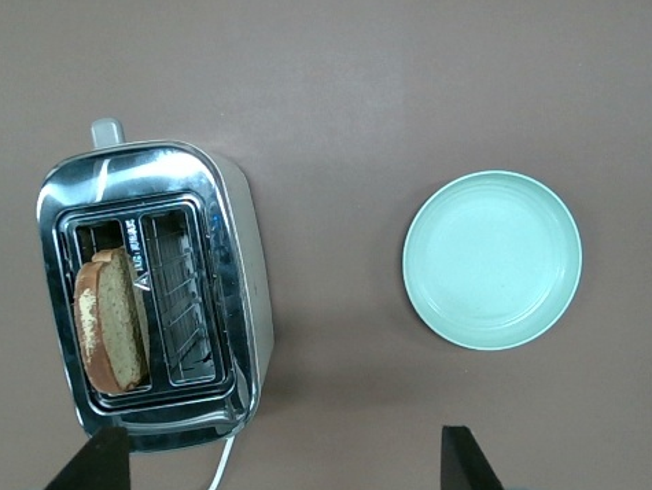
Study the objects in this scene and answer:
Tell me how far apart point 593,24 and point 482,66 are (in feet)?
0.432

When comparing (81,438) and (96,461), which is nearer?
(96,461)

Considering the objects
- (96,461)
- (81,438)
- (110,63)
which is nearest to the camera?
(96,461)

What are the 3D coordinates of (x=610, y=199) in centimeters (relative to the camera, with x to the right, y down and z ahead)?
(32.3, -5.2, 60.3)

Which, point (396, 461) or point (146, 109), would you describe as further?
point (396, 461)

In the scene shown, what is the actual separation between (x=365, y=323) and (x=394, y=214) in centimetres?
12.8

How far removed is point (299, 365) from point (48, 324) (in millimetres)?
290

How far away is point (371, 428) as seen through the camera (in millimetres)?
624

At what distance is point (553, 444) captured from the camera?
63.1cm

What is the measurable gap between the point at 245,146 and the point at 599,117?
39.7 centimetres

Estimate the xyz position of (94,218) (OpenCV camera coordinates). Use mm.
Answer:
(-180, -20, 409)

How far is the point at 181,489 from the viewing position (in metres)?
0.626

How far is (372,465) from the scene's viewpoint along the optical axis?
24.74 inches

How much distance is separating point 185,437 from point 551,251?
430 mm

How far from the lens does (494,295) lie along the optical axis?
60.6 cm

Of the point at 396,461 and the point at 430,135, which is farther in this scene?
the point at 396,461

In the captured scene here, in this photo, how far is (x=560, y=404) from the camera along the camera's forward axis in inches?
24.65

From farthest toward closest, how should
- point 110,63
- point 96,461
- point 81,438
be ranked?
1. point 81,438
2. point 110,63
3. point 96,461

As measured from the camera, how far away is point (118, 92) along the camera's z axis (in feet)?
1.895

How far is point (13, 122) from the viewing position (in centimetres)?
57.8

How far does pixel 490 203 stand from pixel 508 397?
0.747 ft

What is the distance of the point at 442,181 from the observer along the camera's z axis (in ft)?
1.957

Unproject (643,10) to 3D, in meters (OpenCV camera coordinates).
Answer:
(0.350, -0.259, 0.582)
